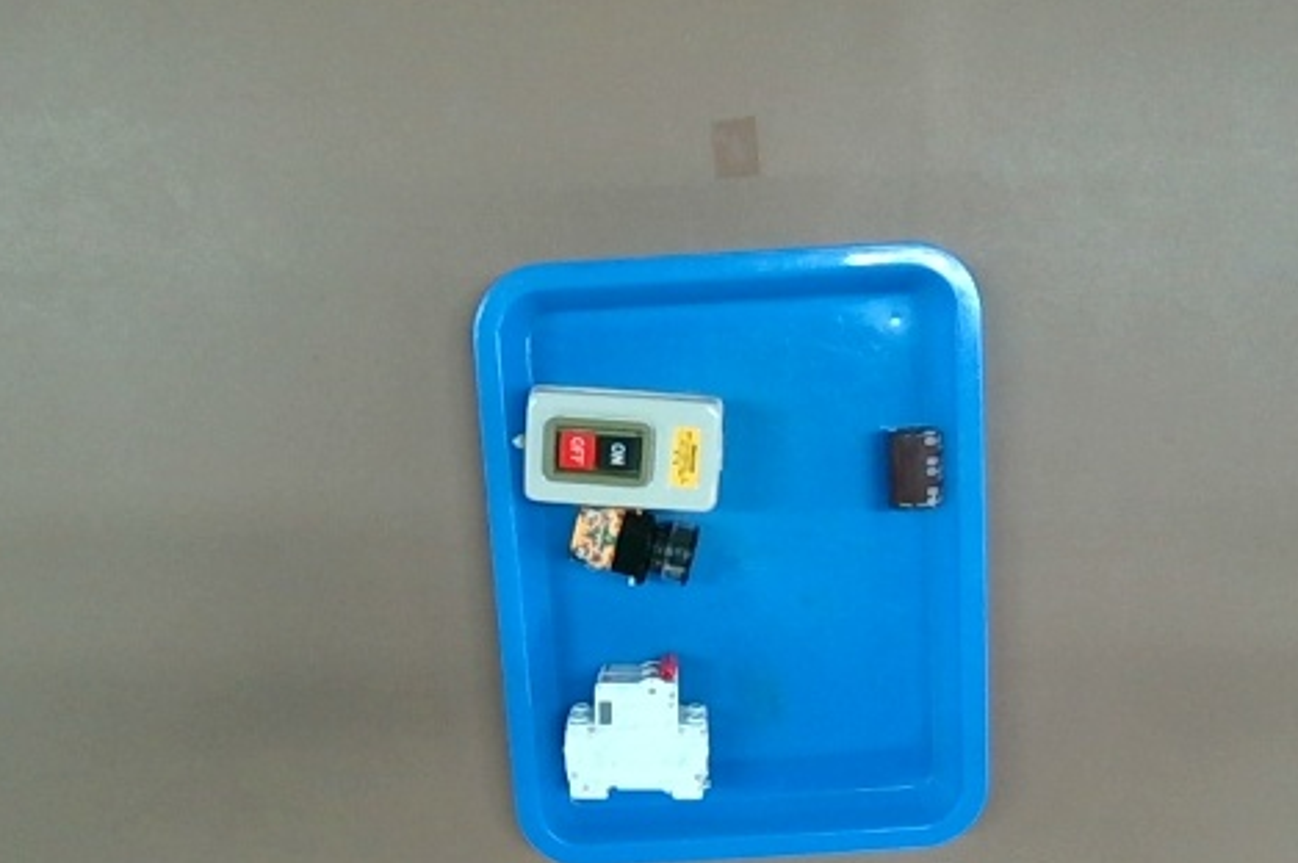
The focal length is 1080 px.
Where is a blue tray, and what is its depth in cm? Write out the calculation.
Position in the image: (823, 626)
Endpoints: (722, 256), (756, 856)
Span in pixels = sqrt((756 - 722)^2 + (856 - 256)^2) = 601 px
Real span: about 33.1 cm
Depth = focal length * real span / span in pixels = 1080 * 33.1 / 601 = 59.5 cm
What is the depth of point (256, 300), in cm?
57.9
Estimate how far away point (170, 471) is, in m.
0.595
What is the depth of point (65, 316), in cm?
58.0
